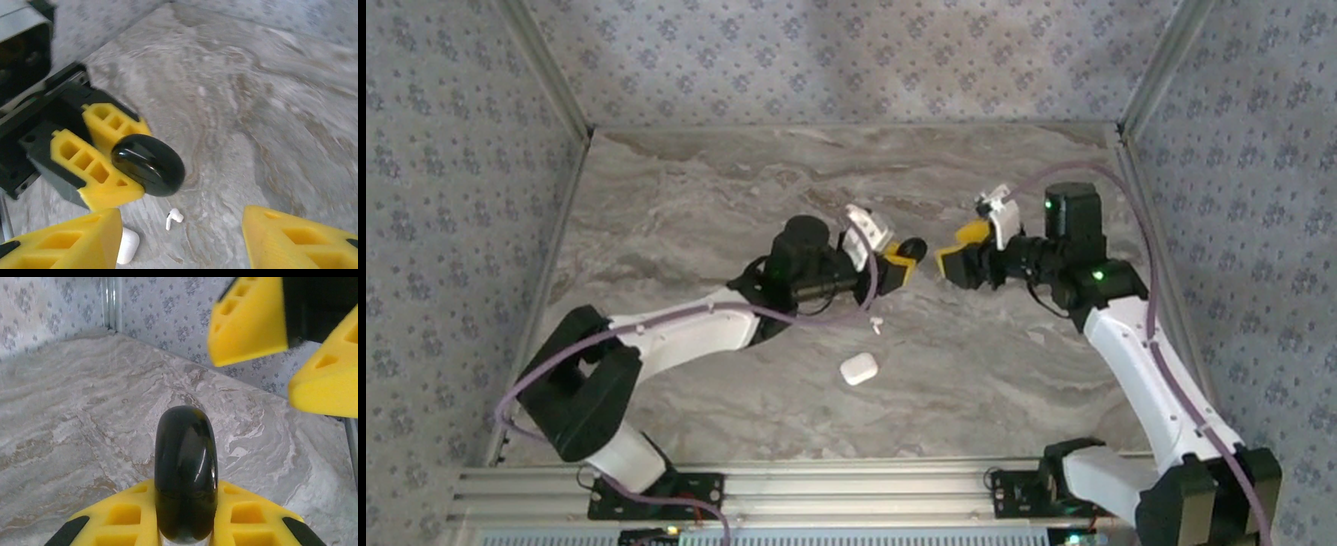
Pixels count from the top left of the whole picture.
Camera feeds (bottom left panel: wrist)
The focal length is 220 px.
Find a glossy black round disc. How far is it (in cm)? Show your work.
Pixel: (185, 468)
Edges: (154, 475), (218, 475)
Span in pixels = 218 - 154 = 64 px
Physical span ~ 1.9 cm
Distance = focal length * physical span / span in pixels = 220 * 1.9 / 64 = 6.5 cm
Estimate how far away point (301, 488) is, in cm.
35.0
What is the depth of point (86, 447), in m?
0.334
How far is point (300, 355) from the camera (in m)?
0.528
